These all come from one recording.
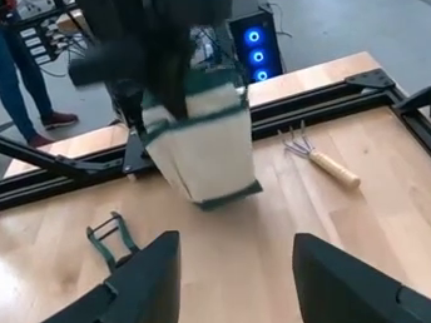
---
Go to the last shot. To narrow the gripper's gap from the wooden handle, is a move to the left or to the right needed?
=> right
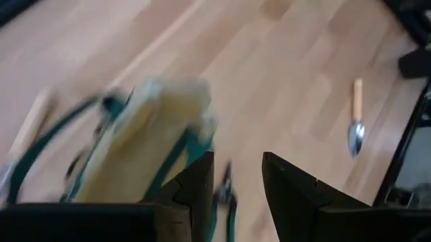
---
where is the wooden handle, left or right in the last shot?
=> left
